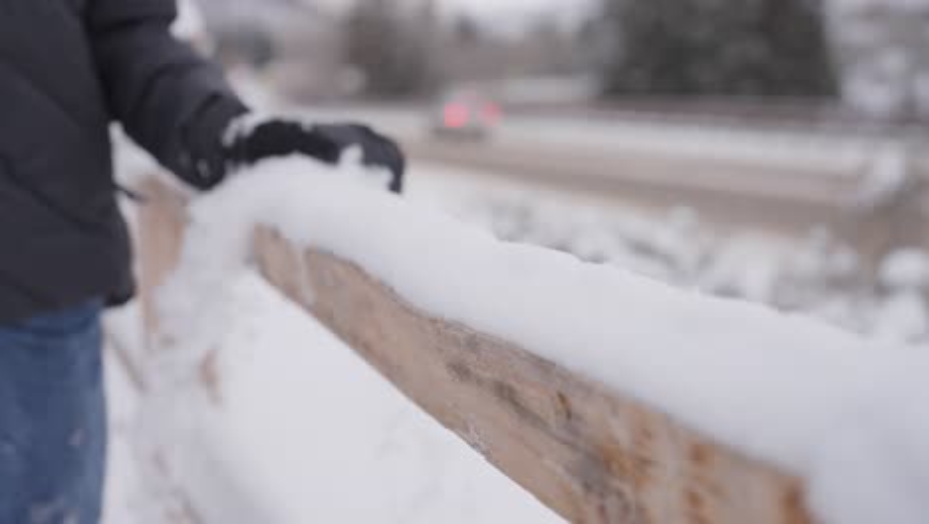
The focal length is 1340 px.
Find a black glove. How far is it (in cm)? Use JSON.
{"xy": [312, 145], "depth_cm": 135.9}
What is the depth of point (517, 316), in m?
0.978
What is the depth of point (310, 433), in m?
1.464
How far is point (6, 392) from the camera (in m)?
1.316
